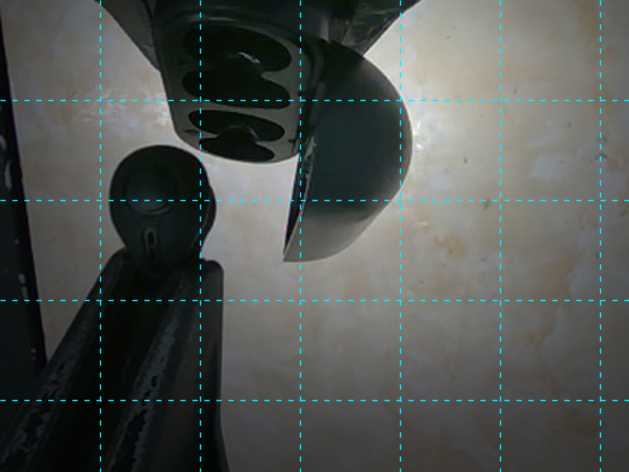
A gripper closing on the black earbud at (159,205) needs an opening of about 1.6 cm.
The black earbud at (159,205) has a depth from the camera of 11.3 cm.
